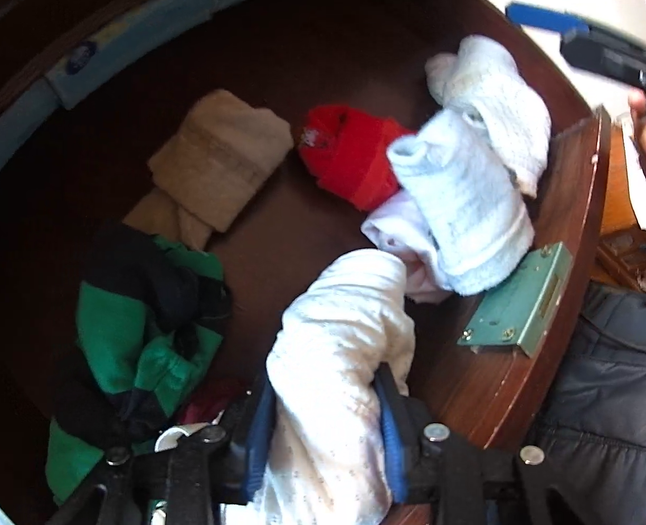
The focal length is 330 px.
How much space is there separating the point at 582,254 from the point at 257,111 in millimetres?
167

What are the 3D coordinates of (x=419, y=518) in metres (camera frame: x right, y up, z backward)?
(0.033, -0.084, -0.079)

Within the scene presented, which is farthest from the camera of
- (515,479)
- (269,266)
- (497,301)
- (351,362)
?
(269,266)

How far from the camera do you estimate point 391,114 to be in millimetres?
202

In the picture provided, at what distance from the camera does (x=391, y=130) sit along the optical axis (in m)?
0.16

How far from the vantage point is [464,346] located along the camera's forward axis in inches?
5.62

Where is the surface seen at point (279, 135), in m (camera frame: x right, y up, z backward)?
(-0.021, 0.064, -0.153)

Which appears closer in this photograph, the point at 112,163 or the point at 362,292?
the point at 362,292

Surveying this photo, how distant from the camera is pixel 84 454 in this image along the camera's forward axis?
0.09 m

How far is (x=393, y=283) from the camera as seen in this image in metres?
0.12

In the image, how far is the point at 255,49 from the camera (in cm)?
18.5

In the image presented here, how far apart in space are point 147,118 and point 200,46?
6.8 centimetres

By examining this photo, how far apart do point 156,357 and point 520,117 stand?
8.84 inches

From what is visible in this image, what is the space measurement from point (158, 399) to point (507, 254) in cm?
15.8

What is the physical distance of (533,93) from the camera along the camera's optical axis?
15.9 cm

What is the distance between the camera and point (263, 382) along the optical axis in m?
0.10

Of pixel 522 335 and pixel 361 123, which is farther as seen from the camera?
pixel 361 123

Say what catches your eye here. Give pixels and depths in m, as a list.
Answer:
- green-and-black garment (134, 321): 0.115 m
- beige folded cloth (224, 158): 0.138 m
- open drawer (519, 379): 0.095 m
- white dotted underwear roll (334, 353): 0.090 m
